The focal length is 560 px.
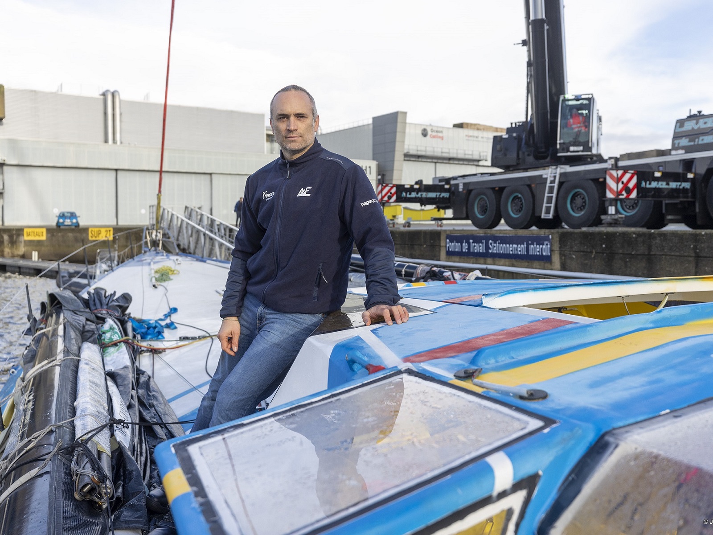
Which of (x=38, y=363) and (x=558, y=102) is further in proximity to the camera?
(x=558, y=102)

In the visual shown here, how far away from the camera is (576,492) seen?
98 cm

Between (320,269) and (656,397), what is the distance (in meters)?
1.30

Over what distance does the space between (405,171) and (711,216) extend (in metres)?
34.6

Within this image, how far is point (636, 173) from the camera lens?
27.8 ft

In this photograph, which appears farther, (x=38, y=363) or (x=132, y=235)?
(x=132, y=235)

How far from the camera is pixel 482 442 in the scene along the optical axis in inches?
40.5

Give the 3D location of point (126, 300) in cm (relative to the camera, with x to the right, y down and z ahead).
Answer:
(-241, 34, 589)

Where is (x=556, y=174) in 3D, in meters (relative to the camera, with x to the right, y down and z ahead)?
(3.82, -1.77, 10.60)

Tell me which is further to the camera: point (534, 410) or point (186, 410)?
point (186, 410)

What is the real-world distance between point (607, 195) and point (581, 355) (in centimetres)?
834

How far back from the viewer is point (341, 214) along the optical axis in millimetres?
2195

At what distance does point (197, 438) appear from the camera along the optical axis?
3.82 ft

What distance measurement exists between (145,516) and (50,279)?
20.4 metres

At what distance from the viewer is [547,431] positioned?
3.35ft

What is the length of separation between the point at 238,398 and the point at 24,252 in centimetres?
2729

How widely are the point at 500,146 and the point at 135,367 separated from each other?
10458 mm

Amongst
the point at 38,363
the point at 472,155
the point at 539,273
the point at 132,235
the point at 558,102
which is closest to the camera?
the point at 38,363

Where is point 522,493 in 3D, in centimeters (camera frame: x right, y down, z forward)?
(29, 39, 96)

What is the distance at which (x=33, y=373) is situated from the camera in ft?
11.3

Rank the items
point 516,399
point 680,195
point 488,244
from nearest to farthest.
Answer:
point 516,399
point 680,195
point 488,244

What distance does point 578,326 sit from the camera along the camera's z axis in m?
1.64

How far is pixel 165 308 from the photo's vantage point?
7039 mm
